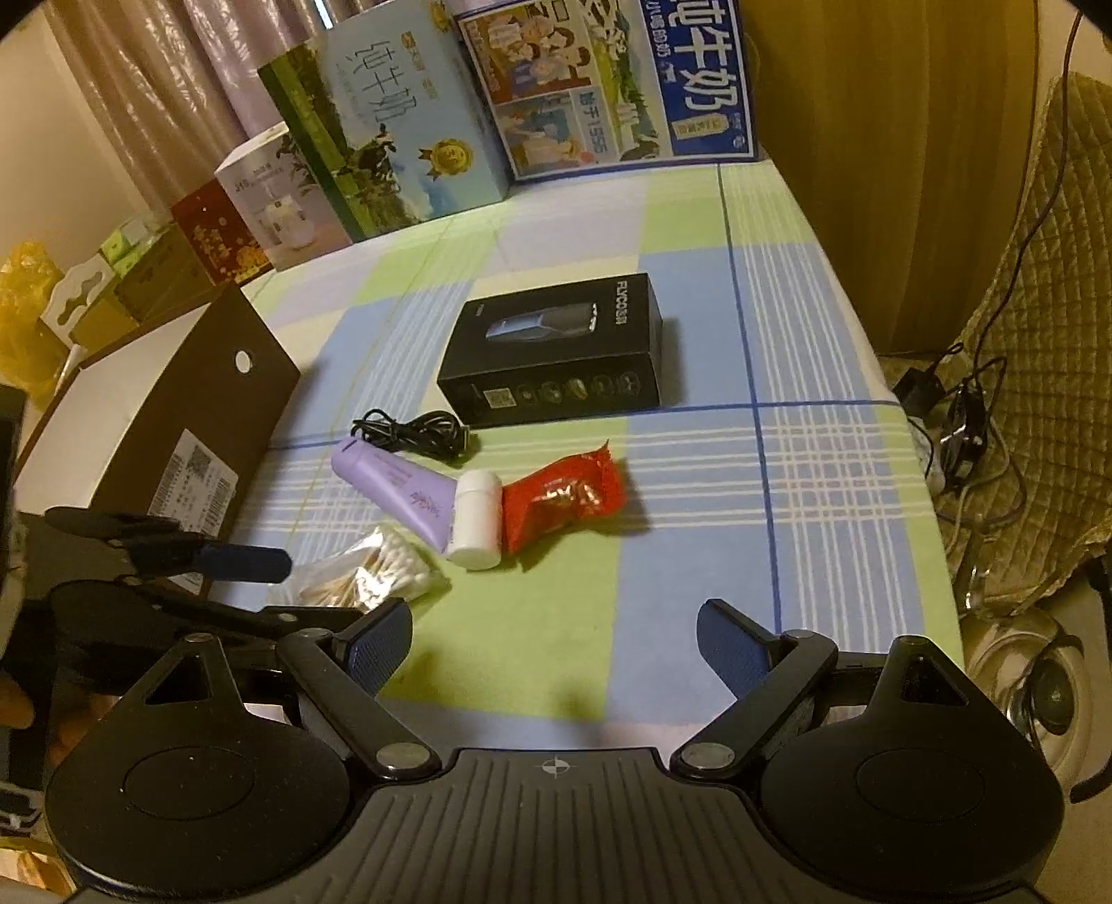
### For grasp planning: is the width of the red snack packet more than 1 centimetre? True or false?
True

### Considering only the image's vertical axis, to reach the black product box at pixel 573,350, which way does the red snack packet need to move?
up

